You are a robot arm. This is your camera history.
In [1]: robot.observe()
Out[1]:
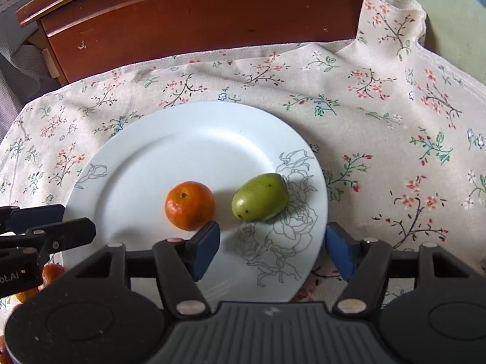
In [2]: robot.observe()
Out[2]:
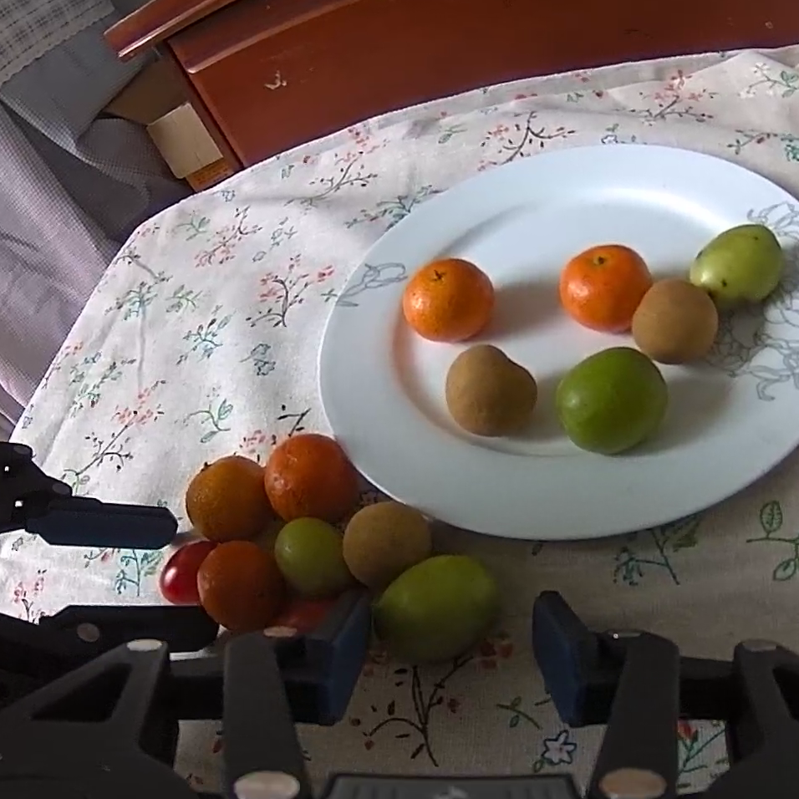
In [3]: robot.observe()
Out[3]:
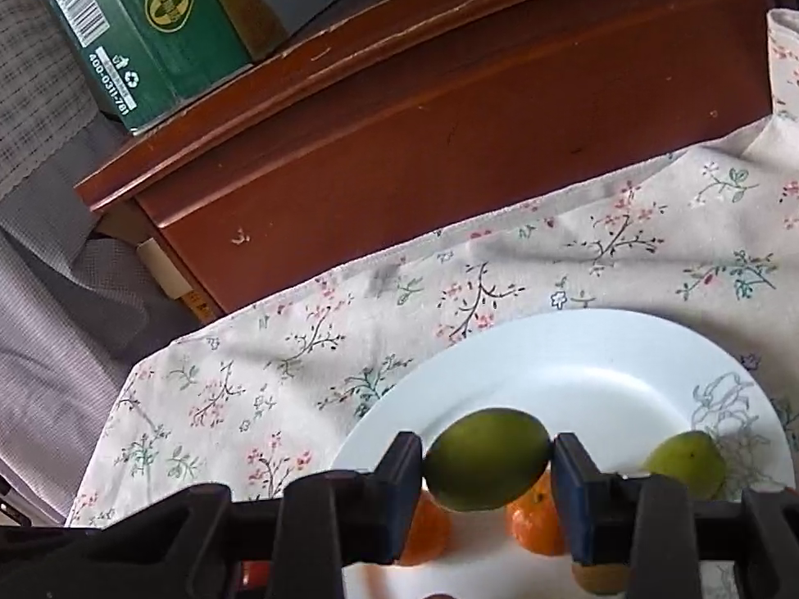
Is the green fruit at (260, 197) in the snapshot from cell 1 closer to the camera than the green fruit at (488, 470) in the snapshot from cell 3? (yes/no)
No.

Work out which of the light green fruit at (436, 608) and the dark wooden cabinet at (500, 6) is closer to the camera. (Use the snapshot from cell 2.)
light green fruit

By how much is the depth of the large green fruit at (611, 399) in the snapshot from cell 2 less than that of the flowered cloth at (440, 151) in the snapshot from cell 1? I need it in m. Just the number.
0.029

